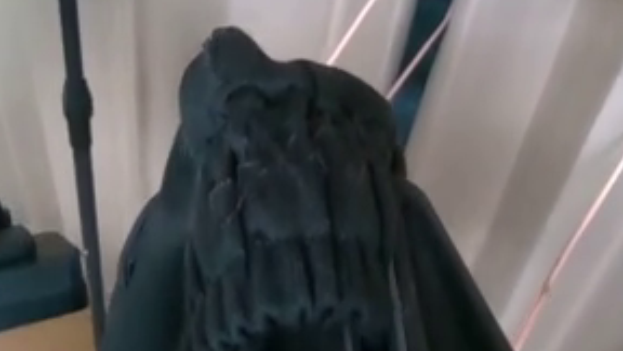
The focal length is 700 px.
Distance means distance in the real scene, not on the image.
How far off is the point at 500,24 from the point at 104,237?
38.70 inches

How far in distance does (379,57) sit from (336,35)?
0.105 m

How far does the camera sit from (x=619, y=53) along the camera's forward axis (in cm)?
62.4

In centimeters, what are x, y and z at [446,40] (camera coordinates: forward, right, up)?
(70.6, 13.3, 13.1)

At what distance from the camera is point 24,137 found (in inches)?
54.79

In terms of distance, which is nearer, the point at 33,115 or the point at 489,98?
the point at 489,98

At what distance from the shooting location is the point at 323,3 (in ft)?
2.759

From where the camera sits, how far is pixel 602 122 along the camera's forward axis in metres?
0.659

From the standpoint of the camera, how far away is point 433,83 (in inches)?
29.24

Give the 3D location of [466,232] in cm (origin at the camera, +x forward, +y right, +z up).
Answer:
(88.6, 19.4, -7.3)

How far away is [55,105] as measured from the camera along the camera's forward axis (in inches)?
47.48

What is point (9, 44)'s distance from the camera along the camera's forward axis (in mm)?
1221

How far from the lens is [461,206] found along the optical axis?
85.6cm

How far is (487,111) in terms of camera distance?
0.760 meters

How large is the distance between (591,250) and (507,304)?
0.378 ft

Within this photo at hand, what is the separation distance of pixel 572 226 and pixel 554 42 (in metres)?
0.191

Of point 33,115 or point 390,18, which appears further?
point 33,115

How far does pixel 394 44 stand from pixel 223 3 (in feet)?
0.881

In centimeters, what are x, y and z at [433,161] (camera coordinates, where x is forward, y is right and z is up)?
(79.9, 13.7, 1.4)

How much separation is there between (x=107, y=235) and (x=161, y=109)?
435mm
